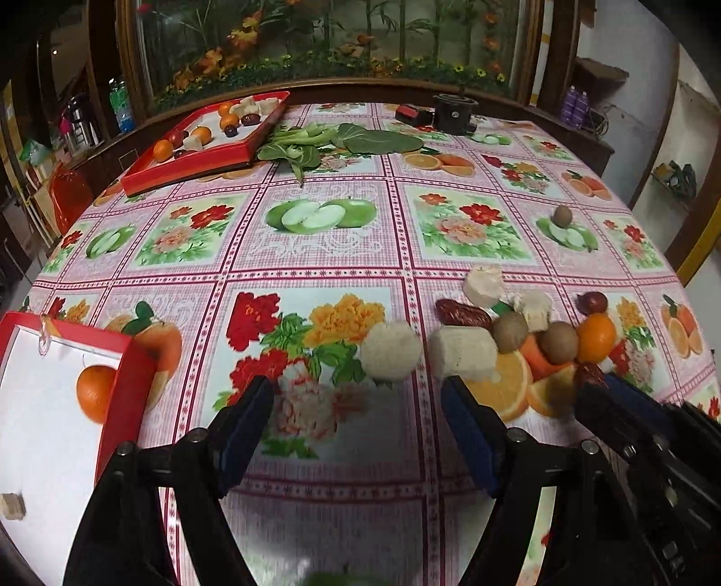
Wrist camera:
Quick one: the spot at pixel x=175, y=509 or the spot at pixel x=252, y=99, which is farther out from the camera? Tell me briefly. I think the spot at pixel x=252, y=99.
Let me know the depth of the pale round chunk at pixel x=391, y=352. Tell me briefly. Close to 115 mm.
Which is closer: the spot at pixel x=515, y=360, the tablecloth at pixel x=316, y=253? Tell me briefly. The spot at pixel x=515, y=360 is in front.
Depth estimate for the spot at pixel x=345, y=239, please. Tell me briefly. Maybe 178 mm.
